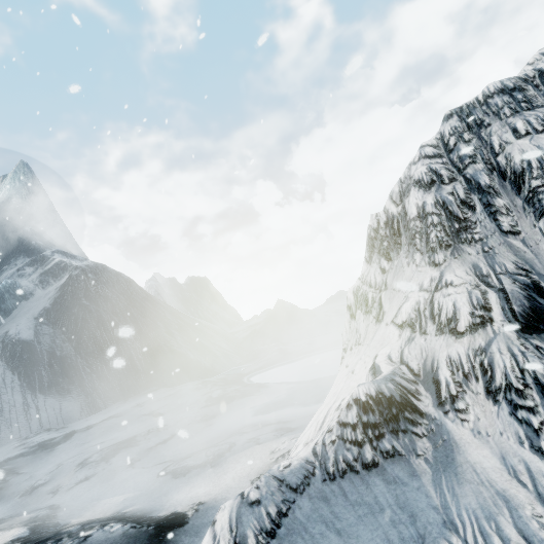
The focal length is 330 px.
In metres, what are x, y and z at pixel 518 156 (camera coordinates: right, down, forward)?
(2.98, -1.39, 4.06)

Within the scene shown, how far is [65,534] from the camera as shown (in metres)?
4.13

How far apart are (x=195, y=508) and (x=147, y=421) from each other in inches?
331

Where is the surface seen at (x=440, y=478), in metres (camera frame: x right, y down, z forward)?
(1.17, 1.44, 2.29)

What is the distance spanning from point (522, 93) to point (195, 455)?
8.24 m

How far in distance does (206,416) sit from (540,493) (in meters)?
9.32

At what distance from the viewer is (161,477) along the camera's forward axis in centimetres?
603

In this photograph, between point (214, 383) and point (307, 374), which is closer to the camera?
point (307, 374)

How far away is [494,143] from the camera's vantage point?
447 cm

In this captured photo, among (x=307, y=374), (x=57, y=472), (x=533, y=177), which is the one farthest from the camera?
(x=307, y=374)

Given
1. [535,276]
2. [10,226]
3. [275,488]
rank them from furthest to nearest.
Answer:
[10,226], [535,276], [275,488]

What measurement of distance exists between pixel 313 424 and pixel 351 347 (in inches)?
63.9

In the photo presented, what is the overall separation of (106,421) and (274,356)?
919 cm

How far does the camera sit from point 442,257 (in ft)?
12.8

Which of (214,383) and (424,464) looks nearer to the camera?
(424,464)

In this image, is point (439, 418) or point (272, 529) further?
point (439, 418)

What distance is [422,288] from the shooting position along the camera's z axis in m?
3.82

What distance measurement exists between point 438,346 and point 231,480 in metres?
3.88

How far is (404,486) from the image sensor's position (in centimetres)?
231

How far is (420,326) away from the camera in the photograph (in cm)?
350

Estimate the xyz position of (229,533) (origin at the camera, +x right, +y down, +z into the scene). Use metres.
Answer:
(-0.28, 1.73, 2.15)

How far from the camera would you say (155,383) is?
19.4 metres

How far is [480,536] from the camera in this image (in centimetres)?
190
